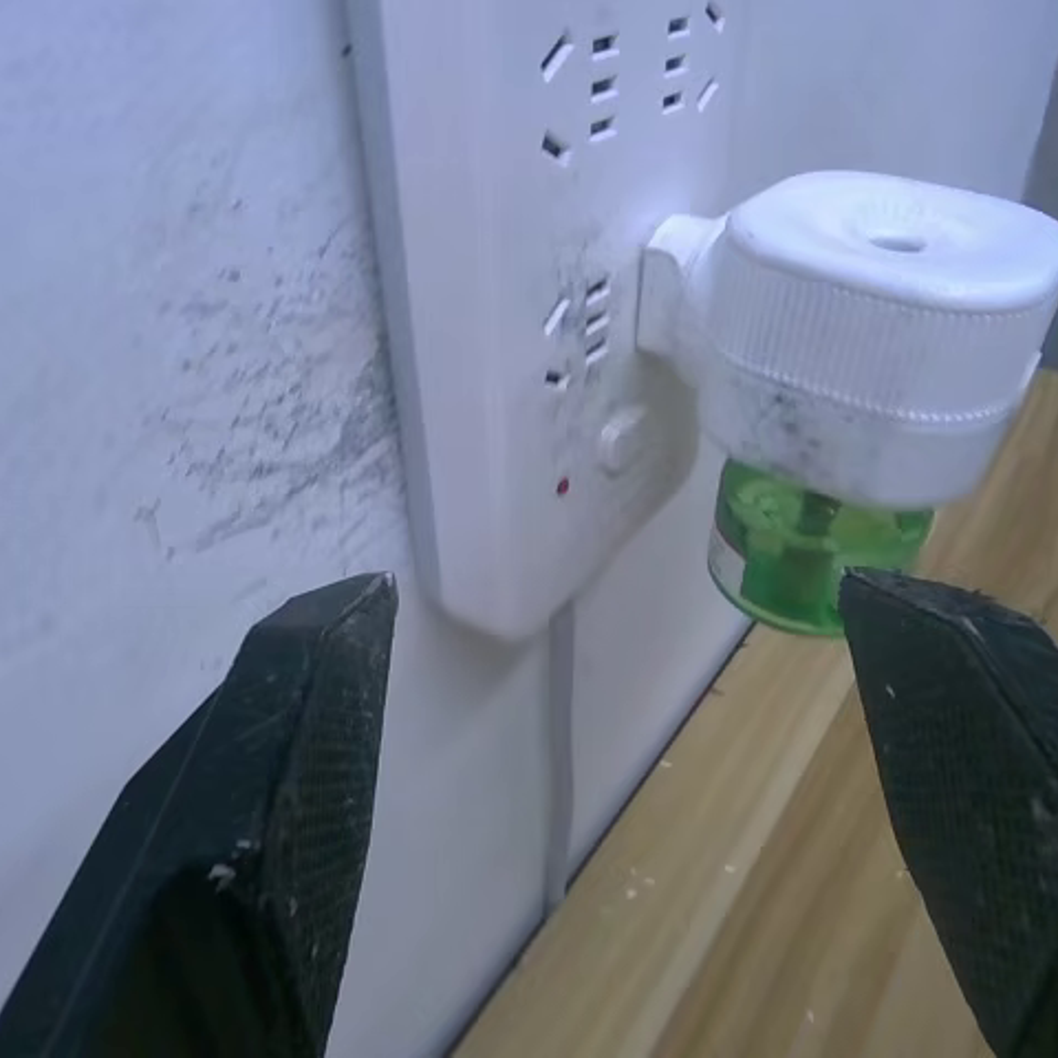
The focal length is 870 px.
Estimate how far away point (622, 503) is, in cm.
19.0
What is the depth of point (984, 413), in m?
0.127
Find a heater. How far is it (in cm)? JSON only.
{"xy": [880, 318], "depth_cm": 12.1}
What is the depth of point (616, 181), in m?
0.149
